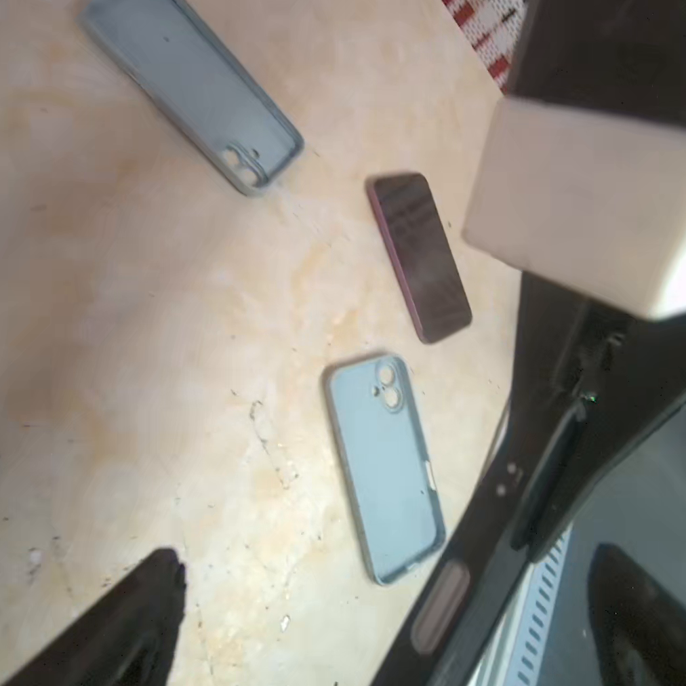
Estimate how much forward motion is left before the fingertips come level with the bare black phone located at (406,212).

Roughly 35.4 cm.

How far in front of the end effector tip, along its axis, is the blue case located at (379,430)?

Roughly 21.9 cm.

Is the bare black phone located at (406,212) sitting left or right of the fingertips?

Right.

How far laterally do the gripper fingers have to travel to be aligned with the blue case located at (379,430)?

Left 0.2 cm.

